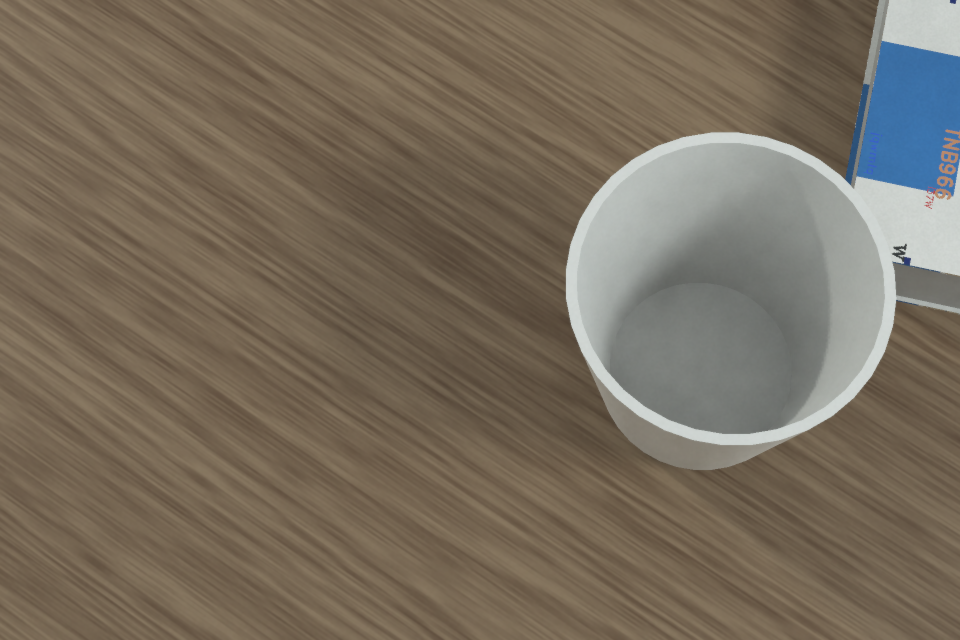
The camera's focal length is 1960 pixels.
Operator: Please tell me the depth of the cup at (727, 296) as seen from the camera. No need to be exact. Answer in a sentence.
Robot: The cup at (727, 296) appears at a camera distance of 60 cm.
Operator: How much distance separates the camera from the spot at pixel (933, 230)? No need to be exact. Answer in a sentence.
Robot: Seen from the camera, the spot at pixel (933, 230) lies at a depth of 58 cm.
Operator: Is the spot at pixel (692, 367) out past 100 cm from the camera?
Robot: no
